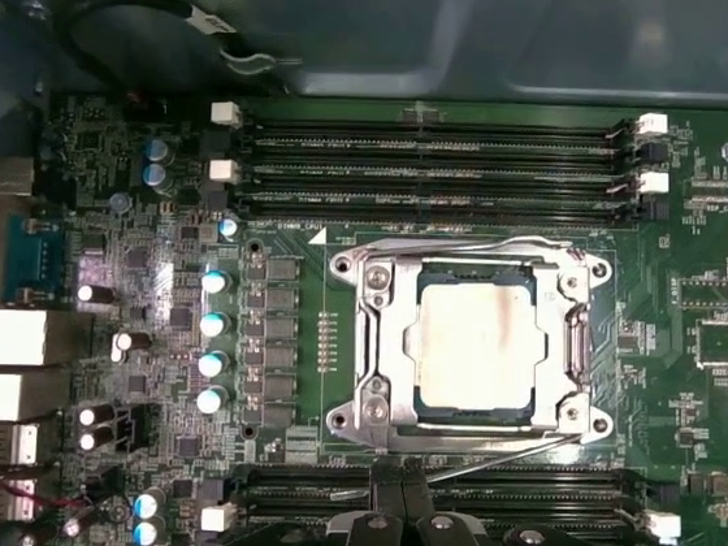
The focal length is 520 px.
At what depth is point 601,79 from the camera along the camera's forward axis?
0.590 feet

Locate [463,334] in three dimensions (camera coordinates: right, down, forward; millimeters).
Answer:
(34, 21, 178)

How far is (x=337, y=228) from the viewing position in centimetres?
18.9

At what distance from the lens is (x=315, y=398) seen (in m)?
0.183

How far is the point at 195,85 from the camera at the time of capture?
0.615 feet

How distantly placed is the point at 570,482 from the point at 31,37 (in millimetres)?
220

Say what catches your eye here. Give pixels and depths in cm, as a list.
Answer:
- cpu cover [389, 346]: 17.9 cm

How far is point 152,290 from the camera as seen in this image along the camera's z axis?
0.610 ft

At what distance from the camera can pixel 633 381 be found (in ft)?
0.608

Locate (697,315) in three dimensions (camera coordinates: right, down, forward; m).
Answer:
(0.123, 0.016, 0.188)

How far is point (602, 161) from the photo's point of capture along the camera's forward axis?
7.42 inches

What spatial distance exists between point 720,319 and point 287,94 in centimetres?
18.1

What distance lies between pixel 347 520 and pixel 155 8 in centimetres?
14.0

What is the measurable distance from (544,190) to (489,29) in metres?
0.063

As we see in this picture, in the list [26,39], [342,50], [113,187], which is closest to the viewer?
[26,39]

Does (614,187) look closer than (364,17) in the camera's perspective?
No

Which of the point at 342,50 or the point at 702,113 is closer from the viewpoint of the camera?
the point at 342,50

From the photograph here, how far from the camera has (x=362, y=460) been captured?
0.181 metres
